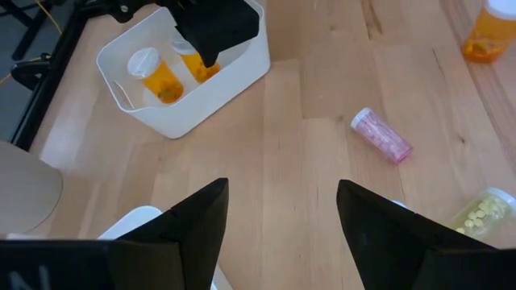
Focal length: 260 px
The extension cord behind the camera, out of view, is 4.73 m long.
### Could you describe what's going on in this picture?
Black gripper fingers reach in over a wooden surface where several small bottles are scattered, including a pink one and one with pale greenish contents. Near the top left, another dark mechanical part hovers over a white bin holding two orange bottles with white caps. Part of another white container shows at the lower left.

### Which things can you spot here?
I can see orange bottles, a pink bottle, a bottle with pale greenish contents, white bins, a grey rounded object, black gripper fingers and another dark mechanical part.

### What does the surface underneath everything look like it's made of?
Wood, or a wood-look material

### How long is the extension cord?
The extension cord is 4.73 m long.

### How far left or right of the fingertips is the pink bottle at (381, 138)? Answer in millimeters.
In the left-right direction, the pink bottle at (381, 138) is displaced from the claw by 112 mm to the right.

